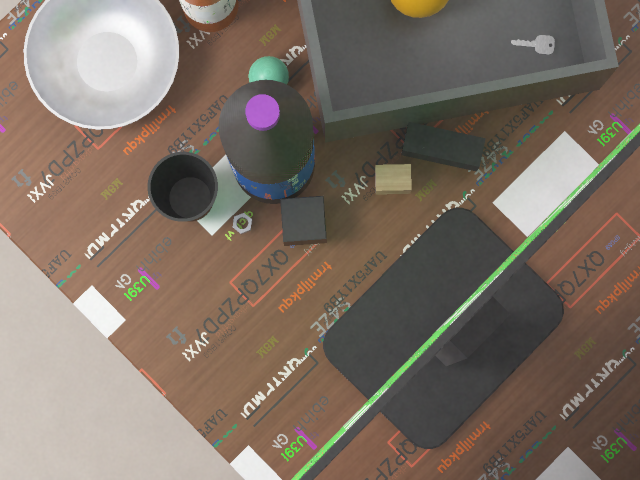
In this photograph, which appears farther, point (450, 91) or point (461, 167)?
point (461, 167)

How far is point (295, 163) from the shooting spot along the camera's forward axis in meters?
1.55

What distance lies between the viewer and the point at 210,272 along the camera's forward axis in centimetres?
176.4

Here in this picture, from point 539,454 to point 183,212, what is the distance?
1.492 feet

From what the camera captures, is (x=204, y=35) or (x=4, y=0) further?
(x=4, y=0)

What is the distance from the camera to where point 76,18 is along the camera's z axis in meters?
1.78

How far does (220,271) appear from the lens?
5.789 feet

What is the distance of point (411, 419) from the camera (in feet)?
5.70

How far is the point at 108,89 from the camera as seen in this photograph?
178.1 centimetres

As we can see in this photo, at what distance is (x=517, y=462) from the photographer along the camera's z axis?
174.2 cm

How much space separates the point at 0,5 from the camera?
2.67 metres

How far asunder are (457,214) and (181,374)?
0.34 meters

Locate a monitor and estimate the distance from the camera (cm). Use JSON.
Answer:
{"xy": [429, 303], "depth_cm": 175.0}

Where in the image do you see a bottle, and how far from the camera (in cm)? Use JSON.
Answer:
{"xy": [268, 140], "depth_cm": 150.0}

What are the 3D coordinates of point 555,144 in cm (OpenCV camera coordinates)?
(25.2, -10.2, 177.6)

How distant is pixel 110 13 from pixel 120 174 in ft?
0.57

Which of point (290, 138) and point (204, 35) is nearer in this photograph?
point (290, 138)

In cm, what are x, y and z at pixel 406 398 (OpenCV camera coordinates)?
(9.1, 16.6, 174.0)

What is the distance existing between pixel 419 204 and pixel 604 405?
288 mm
